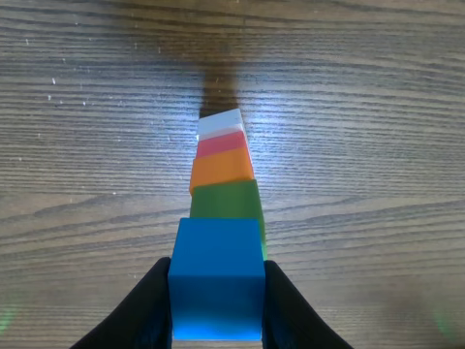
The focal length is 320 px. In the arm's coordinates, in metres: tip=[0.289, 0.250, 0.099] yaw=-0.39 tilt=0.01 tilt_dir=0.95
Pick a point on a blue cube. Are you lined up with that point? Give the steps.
Blue cube: at (217, 276)
Where the gripper would land: (220, 275)
Gap right in the picture ≈ 0.000 m
Gap up in the picture ≈ 0.014 m
Picture right, in the arm's axes = (cos(yaw), sin(yaw)) = (cos(-0.39), sin(-0.39)) = (0.925, -0.380)
Picture up, in the arm's axes = (-sin(yaw), cos(yaw)) = (0.380, 0.925)
Move = gap right × picture right + gap up × picture up = 0.000 × (0.925, -0.380) + 0.014 × (0.380, 0.925) = (0.005, 0.013) m
Goal = tip + move = (0.289, 0.250) + (0.005, 0.013) = (0.294, 0.263) m
Distance to move = √(0.005² + 0.013²) = 0.014 m
Lined up (within 0.02 m)? 0.014 < 0.02, so yes
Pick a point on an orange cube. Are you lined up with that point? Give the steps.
Orange cube: at (231, 164)
Where the gripper would land: (220, 275)
Gap right in the picture ≈ 0.004 m
Gap up in the picture ≈ 0.011 m
Picture right, in the arm's axes = (cos(yaw), sin(yaw)) = (cos(-0.39), sin(-0.39)) = (0.925, -0.380)
Picture up, in the arm's axes = (-sin(yaw), cos(yaw)) = (0.380, 0.925)
Move = gap right × picture right + gap up × picture up = 0.004 × (0.925, -0.380) + 0.011 × (0.380, 0.925) = (0.008, 0.009) m
Goal = tip + move = (0.289, 0.250) + (0.008, 0.009) = (0.297, 0.259) m
Distance to move = √(0.008² + 0.009²) = 0.012 m
Lined up (within 0.02 m)? 0.012 < 0.02, so yes
